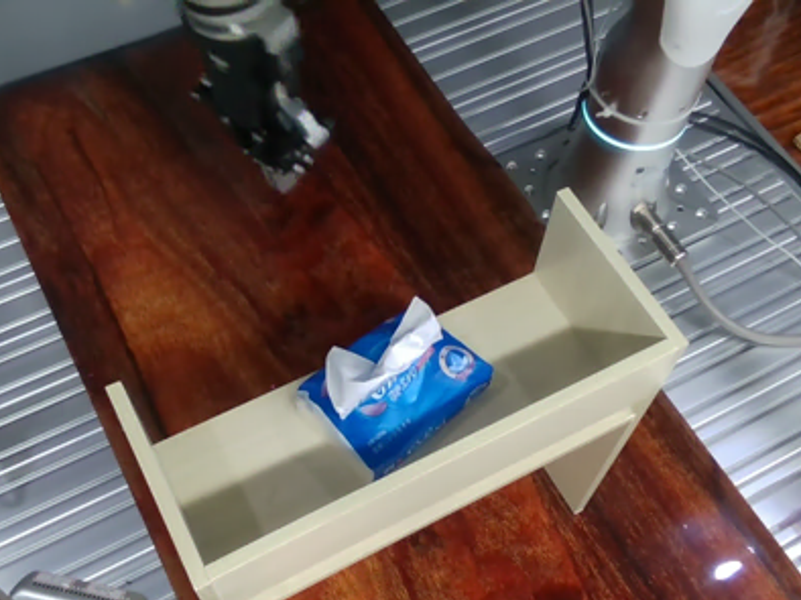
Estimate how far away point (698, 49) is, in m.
0.95
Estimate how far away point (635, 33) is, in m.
0.96
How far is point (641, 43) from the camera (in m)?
0.96
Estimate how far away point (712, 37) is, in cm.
94.0
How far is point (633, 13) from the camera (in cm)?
94.8
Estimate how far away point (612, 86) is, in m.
1.02
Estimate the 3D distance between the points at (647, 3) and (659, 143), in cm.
19.4
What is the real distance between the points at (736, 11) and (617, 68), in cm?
13.1
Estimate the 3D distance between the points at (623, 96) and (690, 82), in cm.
7.0
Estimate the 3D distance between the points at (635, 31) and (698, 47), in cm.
6.5
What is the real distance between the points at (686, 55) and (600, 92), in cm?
11.5
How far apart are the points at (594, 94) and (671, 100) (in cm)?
9.0
